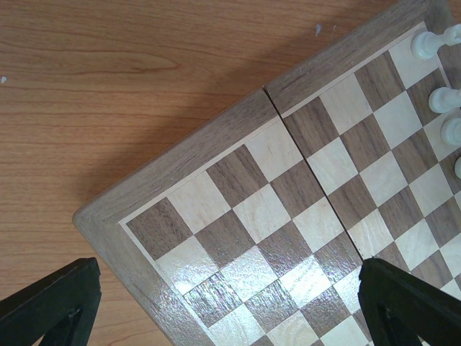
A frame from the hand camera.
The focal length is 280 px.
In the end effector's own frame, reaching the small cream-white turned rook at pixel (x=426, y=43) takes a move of 134 millimetres to the right, 72 millimetres up and 139 millimetres forward.
